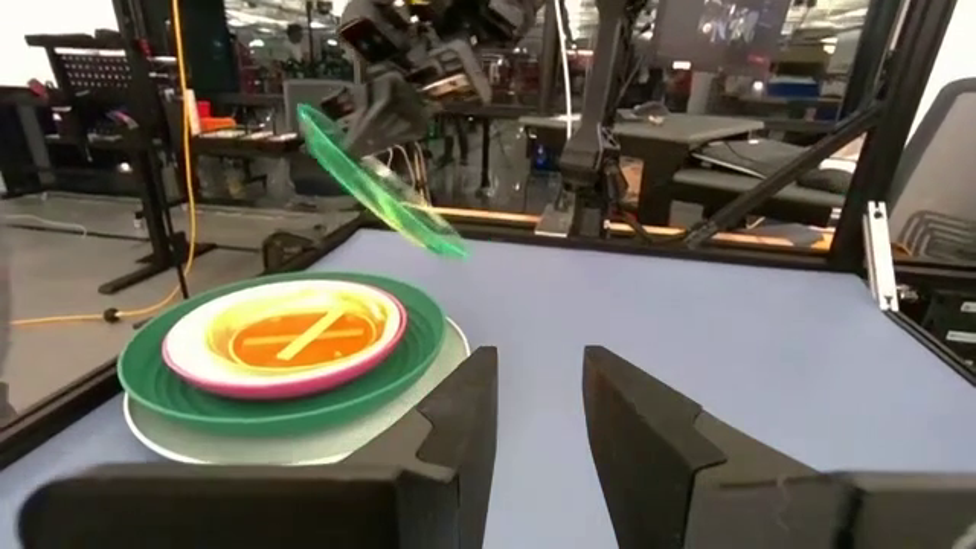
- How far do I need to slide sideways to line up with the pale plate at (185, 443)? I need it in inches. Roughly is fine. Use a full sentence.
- With respect to the gripper tips, the lateral displacement of the pale plate at (185, 443) is 8 inches left.
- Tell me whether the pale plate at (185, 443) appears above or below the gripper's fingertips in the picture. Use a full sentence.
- In the picture, the pale plate at (185, 443) is below the gripper's fingertips.
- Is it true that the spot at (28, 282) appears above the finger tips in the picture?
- Yes.
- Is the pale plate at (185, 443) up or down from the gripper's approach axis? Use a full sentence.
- For pointing at the pale plate at (185, 443), the required vertical shift in gripper coordinates is down.
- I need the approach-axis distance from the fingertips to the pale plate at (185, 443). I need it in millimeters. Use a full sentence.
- Moving straight along its axis, the tool tip reaches the level of the pale plate at (185, 443) after 164 millimeters.
